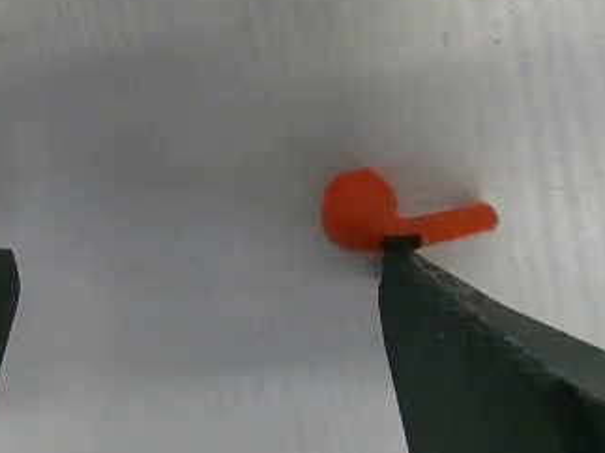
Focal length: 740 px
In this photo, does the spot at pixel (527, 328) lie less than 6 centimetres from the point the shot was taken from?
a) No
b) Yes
a
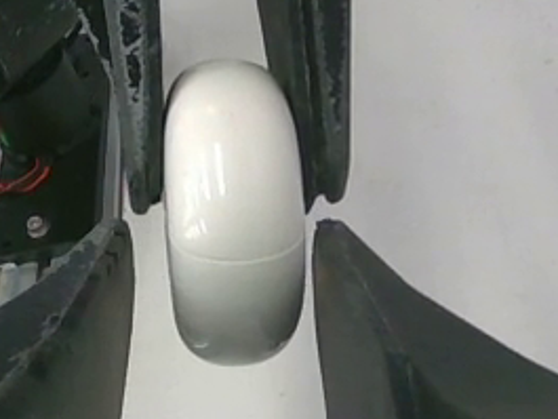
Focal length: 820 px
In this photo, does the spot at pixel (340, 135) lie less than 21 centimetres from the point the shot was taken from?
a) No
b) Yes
b
